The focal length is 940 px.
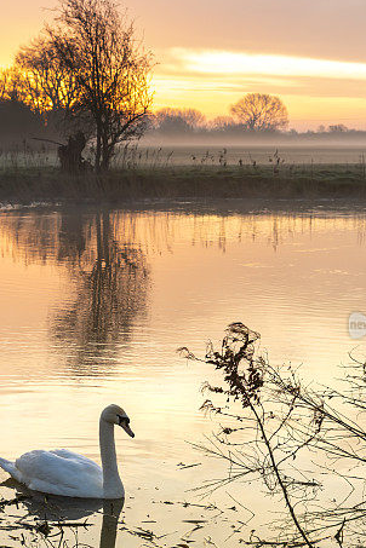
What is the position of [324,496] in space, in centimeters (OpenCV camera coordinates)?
(130, 205, 851)

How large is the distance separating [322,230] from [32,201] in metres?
15.9

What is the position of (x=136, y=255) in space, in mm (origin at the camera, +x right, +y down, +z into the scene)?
(-1329, -514, 27009)

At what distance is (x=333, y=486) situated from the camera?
873 cm

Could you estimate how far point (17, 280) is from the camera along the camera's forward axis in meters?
23.0

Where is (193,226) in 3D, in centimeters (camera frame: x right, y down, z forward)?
(39, -175, 3513)

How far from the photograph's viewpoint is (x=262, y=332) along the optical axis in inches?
622

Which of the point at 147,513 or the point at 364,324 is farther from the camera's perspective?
the point at 364,324

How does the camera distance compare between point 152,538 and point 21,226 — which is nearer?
point 152,538

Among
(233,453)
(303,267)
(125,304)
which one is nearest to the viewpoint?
(233,453)

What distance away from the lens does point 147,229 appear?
3411cm

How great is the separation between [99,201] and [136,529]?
3703 cm

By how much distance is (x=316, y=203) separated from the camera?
45.6m

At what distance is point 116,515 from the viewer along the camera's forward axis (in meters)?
8.33

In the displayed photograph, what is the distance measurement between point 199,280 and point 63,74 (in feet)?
106

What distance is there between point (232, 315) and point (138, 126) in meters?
35.1

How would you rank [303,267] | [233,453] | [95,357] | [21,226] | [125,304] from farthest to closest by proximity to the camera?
[21,226] → [303,267] → [125,304] → [95,357] → [233,453]

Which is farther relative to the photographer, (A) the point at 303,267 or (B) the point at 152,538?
(A) the point at 303,267

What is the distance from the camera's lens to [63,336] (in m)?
16.0

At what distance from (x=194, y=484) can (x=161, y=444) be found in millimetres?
1232

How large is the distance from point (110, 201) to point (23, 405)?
3339cm

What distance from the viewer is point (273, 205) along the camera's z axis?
4500 centimetres

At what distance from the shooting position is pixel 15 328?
16856 millimetres
